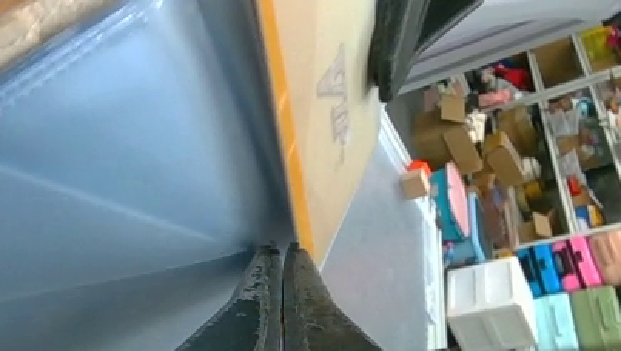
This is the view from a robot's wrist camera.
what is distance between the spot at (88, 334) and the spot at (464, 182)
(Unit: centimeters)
440.2 cm
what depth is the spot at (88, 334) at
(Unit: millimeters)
134 mm
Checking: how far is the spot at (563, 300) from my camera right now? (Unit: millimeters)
4155 mm
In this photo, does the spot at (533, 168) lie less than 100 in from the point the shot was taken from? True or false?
False
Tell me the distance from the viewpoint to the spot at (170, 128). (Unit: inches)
4.7 in
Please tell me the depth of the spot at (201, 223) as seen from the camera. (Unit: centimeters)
13.7 cm
